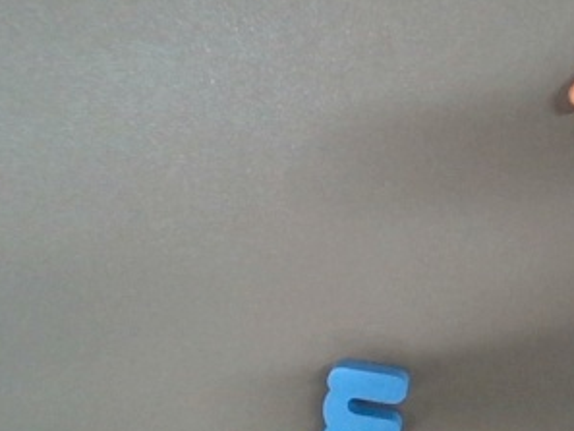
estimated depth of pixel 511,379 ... 0.22m
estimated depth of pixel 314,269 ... 0.23m
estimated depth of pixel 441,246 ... 0.22m
